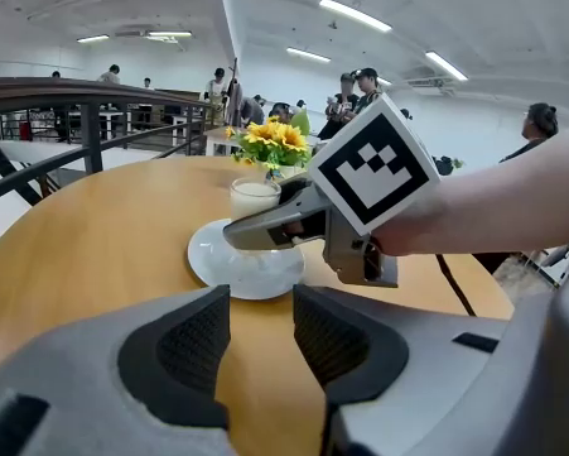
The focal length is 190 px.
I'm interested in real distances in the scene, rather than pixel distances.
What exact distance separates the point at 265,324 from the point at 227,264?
84mm

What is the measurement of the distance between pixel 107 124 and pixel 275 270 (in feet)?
13.482

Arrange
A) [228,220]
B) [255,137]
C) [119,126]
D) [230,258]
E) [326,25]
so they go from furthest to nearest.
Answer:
[326,25], [119,126], [255,137], [228,220], [230,258]

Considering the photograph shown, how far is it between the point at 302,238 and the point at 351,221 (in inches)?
2.15

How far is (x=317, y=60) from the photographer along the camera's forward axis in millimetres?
4229

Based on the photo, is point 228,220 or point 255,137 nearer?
point 228,220

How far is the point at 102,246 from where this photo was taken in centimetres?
18.4

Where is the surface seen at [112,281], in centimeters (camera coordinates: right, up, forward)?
(-17.9, -6.5, 15.8)

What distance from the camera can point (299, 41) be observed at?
364.7 centimetres

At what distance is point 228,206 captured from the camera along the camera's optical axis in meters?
0.360

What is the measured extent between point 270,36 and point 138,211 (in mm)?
5922

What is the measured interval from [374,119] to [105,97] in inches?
31.55

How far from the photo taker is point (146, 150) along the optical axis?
254.9 cm

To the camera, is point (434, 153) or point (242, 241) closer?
point (242, 241)

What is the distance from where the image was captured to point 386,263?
0.200 metres

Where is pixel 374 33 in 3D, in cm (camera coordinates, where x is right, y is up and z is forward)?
(213.7, 407.4, 270.0)

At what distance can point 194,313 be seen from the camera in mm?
69

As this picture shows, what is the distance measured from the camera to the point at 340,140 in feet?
0.348

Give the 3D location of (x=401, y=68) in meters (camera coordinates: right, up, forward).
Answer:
(3.573, 4.361, 3.938)

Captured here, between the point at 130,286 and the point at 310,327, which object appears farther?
the point at 130,286

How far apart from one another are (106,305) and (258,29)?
19.375 feet

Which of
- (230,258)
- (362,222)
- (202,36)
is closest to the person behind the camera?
(362,222)

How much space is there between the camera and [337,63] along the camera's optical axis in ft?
14.567
